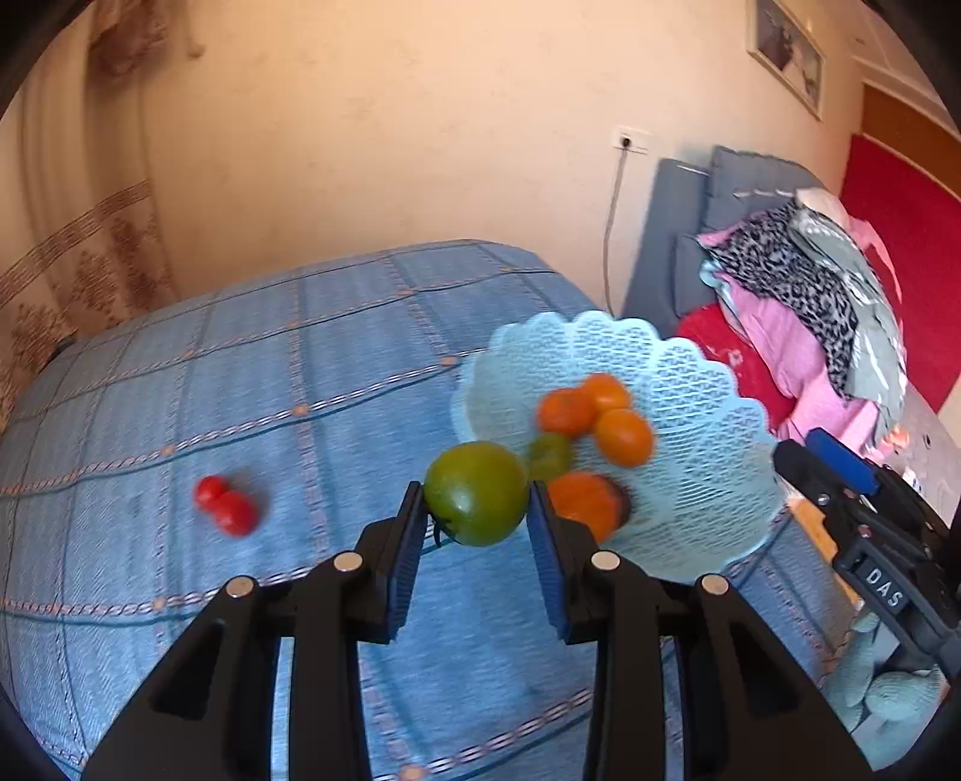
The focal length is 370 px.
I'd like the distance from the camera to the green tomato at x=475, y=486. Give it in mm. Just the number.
108
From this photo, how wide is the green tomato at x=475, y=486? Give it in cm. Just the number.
3.3
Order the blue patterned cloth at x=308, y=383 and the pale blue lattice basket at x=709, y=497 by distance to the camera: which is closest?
pale blue lattice basket
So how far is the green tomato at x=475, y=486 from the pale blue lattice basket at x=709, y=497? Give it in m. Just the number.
0.191
